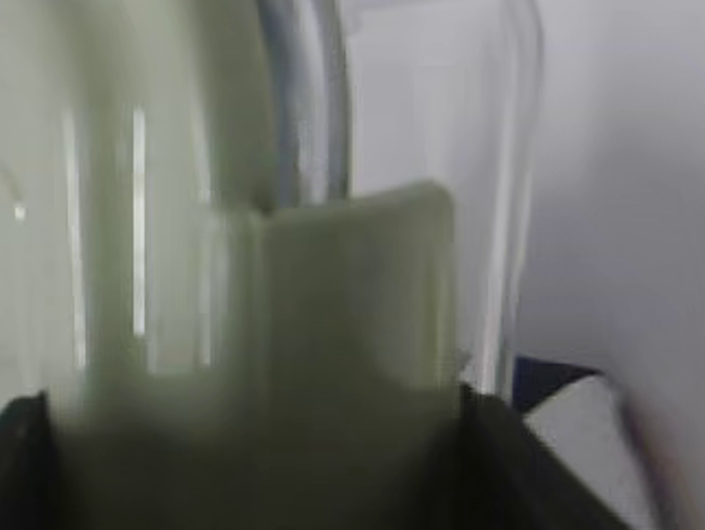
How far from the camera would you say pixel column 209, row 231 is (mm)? 81
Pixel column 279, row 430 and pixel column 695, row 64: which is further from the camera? pixel column 695, row 64
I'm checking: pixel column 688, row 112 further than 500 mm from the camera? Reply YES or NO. NO
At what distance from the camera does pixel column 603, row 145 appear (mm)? 383
